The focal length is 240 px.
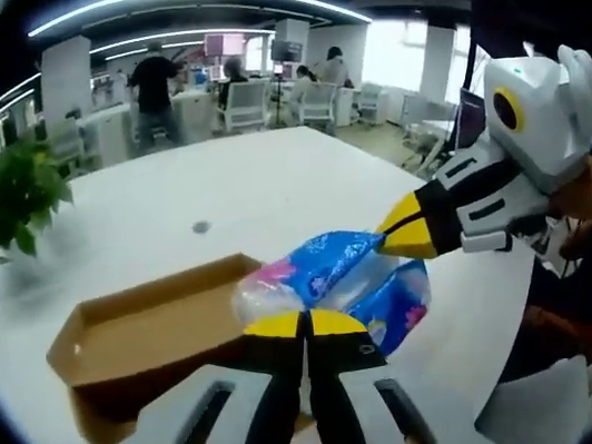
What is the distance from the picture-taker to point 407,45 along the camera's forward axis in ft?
11.499

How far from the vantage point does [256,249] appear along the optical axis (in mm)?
440

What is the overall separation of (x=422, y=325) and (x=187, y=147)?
0.986m

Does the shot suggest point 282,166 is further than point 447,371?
Yes

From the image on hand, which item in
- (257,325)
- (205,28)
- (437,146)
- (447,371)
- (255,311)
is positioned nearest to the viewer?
(257,325)

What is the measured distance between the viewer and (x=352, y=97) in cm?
382.6

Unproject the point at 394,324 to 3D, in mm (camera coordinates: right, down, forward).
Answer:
(64, 69, 136)

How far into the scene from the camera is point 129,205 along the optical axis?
0.528 metres

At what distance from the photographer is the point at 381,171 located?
759 millimetres

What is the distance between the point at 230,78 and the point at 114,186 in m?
2.271

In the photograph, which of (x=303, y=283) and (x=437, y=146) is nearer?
(x=303, y=283)

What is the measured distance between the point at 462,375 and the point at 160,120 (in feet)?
9.837

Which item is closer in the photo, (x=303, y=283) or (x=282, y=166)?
(x=303, y=283)

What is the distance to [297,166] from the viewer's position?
0.750 meters

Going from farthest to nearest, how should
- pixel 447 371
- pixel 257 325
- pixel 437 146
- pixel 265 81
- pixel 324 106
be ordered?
pixel 324 106 > pixel 265 81 > pixel 437 146 > pixel 447 371 > pixel 257 325

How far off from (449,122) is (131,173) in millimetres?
2815

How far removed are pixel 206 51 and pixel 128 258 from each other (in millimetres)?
3123

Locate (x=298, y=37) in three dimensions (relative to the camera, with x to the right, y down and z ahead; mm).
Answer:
(19, -4791, 4752)

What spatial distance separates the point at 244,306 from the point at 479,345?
0.385m

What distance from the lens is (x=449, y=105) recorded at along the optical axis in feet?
11.022

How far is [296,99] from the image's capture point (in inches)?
107.54

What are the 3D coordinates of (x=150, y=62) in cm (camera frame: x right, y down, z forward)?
(-159.1, -165.0, 172.0)

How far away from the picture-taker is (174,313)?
28.6cm
